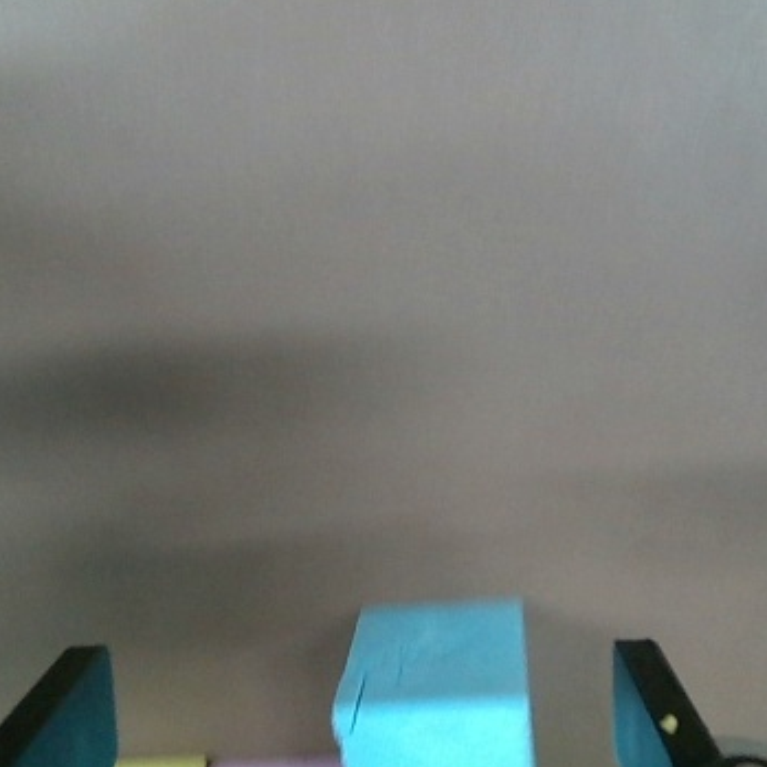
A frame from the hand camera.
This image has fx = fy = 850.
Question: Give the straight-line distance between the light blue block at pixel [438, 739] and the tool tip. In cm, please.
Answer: Approx. 10.0 centimetres

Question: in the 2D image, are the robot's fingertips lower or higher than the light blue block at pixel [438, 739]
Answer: Higher

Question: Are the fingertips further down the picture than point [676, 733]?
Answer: No

